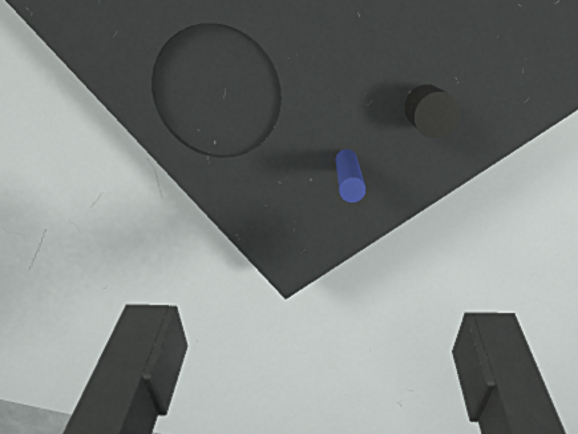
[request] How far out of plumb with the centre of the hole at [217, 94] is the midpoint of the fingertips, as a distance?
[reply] About 6.0 centimetres.
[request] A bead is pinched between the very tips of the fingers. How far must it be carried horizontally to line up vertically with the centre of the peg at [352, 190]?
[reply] About 2.7 centimetres.
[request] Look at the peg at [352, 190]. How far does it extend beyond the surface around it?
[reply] About 3.4 centimetres.
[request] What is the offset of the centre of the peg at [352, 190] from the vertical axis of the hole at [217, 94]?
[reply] About 5.2 centimetres.
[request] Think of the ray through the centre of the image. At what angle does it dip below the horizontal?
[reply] About 67 degrees.
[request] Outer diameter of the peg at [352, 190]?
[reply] About 0.8 centimetres.
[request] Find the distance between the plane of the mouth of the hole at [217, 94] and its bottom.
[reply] About 0.3 centimetres.
